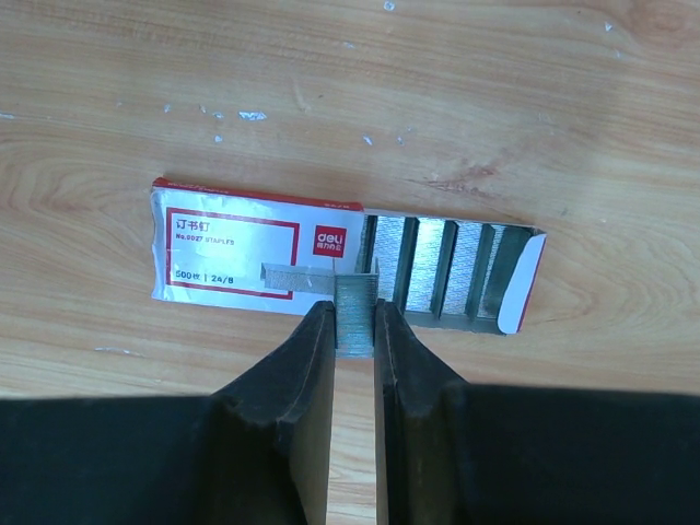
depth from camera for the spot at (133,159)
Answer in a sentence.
It's roughly 154 mm from the lens.
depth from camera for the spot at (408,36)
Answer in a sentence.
It's roughly 144 mm from the lens.
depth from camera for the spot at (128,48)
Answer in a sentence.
It's roughly 143 mm from the lens.
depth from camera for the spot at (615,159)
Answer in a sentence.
It's roughly 158 mm from the lens.
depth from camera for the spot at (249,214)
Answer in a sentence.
It's roughly 150 mm from the lens.
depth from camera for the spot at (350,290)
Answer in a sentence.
It's roughly 150 mm from the lens.
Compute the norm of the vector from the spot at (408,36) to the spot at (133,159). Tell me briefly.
Just about 97 mm.
